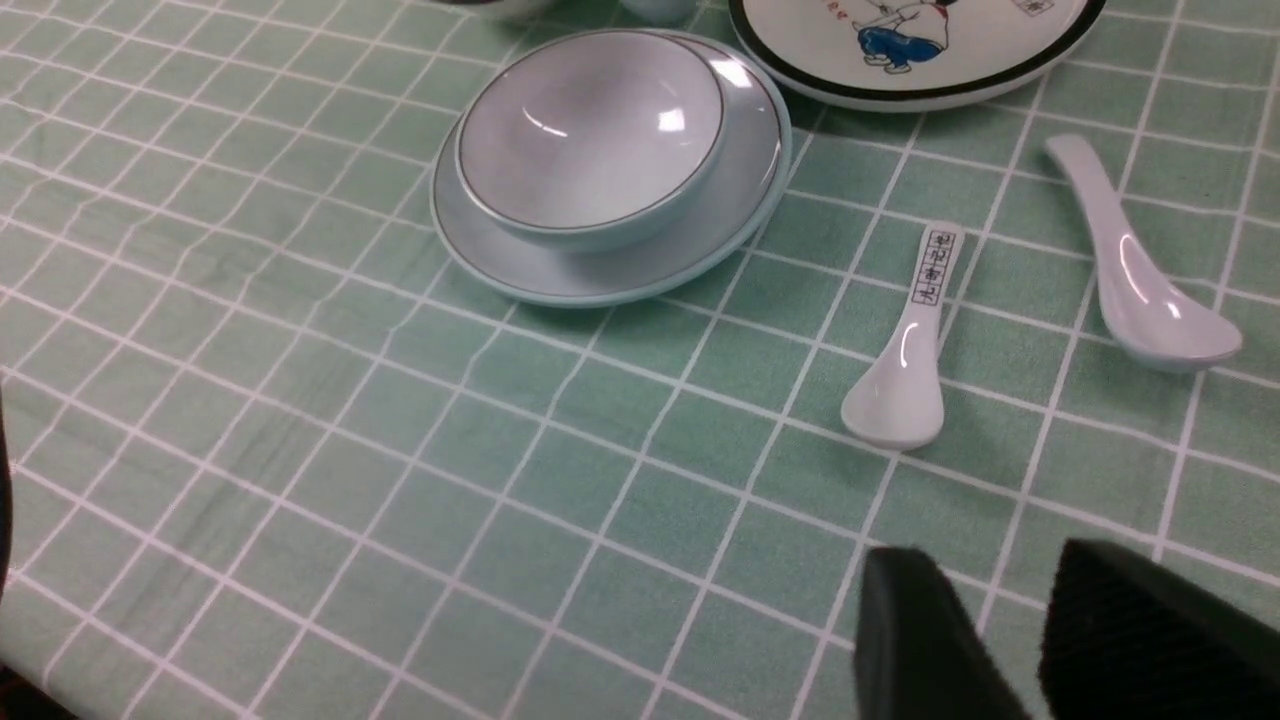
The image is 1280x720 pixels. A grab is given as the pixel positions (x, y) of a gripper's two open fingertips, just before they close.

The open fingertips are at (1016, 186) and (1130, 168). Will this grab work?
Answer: No

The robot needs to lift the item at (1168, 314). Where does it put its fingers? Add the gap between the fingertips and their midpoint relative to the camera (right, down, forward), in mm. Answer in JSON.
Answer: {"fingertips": [[1058, 274], [1160, 244]], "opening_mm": 45, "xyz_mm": [193, -50, 390]}

